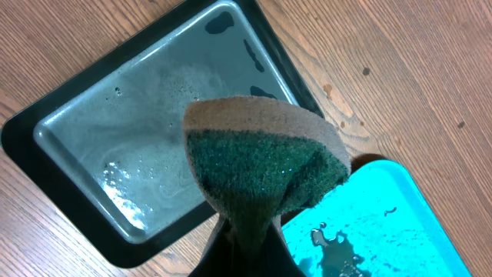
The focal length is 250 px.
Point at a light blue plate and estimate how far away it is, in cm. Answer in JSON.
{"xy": [373, 218], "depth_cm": 33.1}
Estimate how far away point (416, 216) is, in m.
0.340
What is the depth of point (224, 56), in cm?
27.1
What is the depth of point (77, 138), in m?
0.264
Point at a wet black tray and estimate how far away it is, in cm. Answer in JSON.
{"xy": [93, 141], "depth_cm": 26.7}
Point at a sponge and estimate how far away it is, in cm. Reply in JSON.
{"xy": [267, 154], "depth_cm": 7.2}
